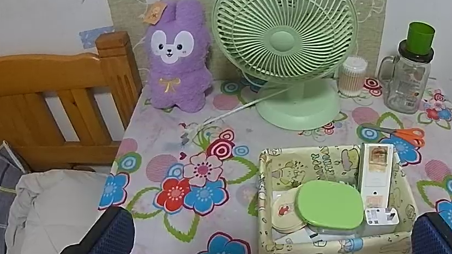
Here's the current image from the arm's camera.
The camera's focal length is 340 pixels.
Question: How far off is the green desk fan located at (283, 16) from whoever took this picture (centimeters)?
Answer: 44 cm

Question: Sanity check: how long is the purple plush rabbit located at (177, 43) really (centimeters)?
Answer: 22 cm

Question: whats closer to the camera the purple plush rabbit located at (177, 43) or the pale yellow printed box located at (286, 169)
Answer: the pale yellow printed box

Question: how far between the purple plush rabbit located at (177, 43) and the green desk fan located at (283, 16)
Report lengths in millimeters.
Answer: 262 mm

